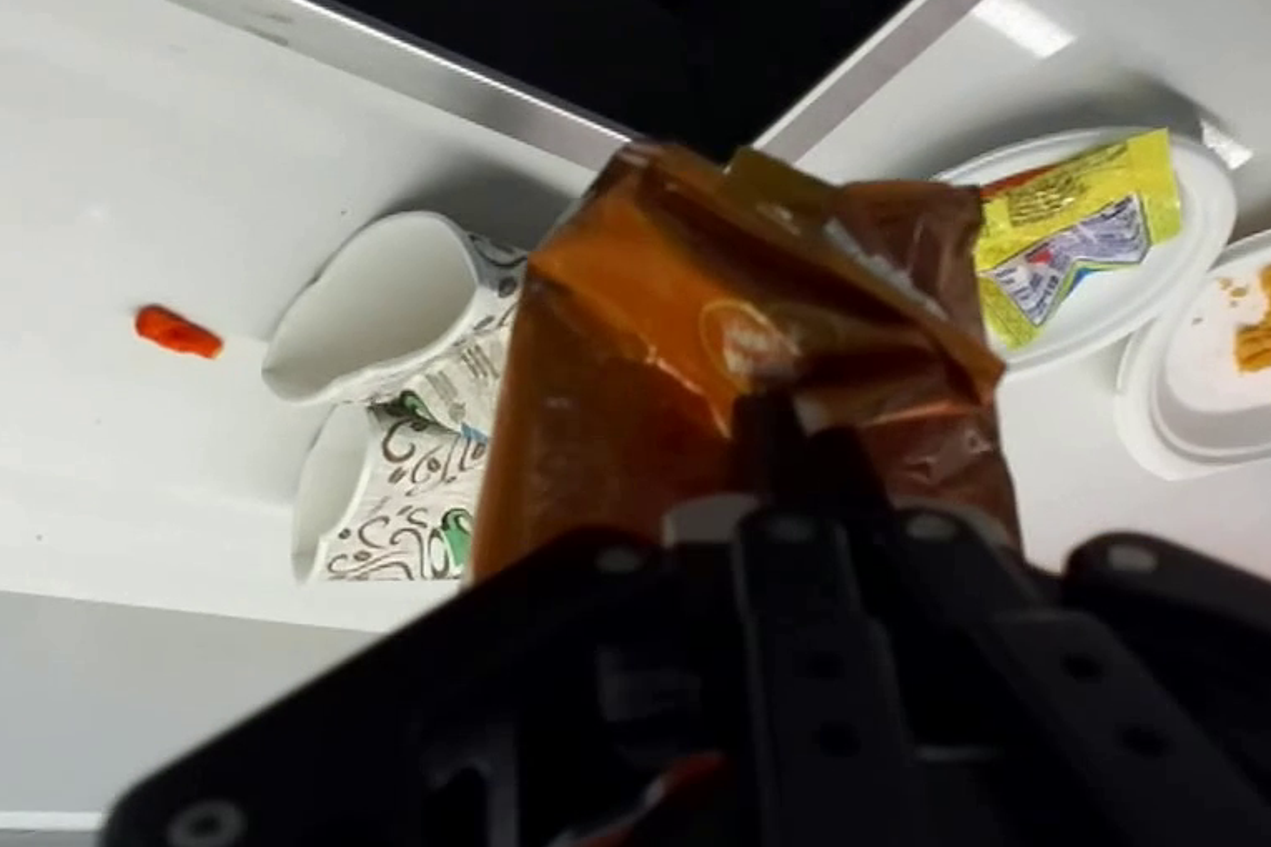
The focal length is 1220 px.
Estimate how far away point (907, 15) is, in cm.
33.9
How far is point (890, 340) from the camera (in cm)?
16.2
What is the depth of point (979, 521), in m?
0.132
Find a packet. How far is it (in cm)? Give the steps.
Pixel: (742, 280)
Endpoints: (507, 363), (980, 331)
Span in pixels = sqrt((980 - 507)^2 + (363 - 331)^2) = 474 px
Real span: about 6.6 cm
Distance = focal length * real span / span in pixels = 1220 * 6.6 / 474 = 17.0 cm
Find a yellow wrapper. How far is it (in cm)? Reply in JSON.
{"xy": [1082, 213], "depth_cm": 40.6}
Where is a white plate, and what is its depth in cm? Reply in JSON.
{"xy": [1120, 297], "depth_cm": 45.2}
